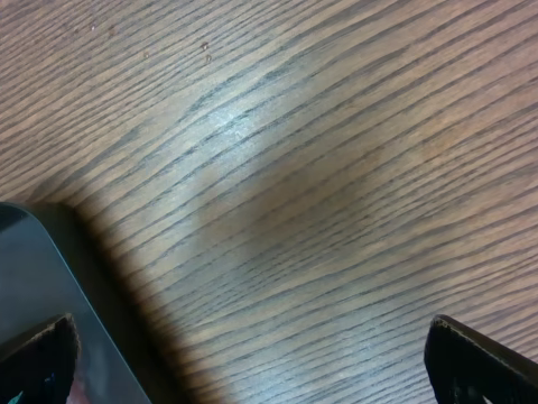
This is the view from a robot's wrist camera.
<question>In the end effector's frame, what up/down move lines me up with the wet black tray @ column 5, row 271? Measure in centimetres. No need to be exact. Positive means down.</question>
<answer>6</answer>
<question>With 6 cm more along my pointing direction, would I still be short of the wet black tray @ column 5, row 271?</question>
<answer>Yes</answer>
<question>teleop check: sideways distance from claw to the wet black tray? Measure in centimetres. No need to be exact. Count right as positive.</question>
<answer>-15</answer>
